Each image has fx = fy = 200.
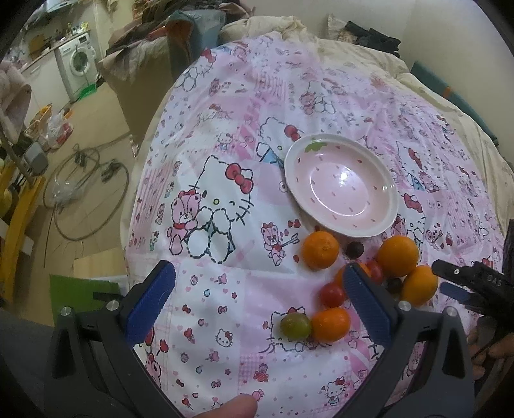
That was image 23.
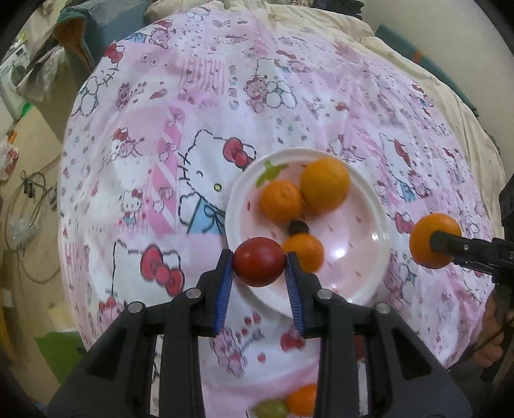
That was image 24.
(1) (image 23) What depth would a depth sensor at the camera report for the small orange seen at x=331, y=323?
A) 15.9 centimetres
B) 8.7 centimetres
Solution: A) 15.9 centimetres
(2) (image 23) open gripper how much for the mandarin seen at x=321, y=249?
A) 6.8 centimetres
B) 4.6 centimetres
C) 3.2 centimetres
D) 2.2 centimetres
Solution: B) 4.6 centimetres
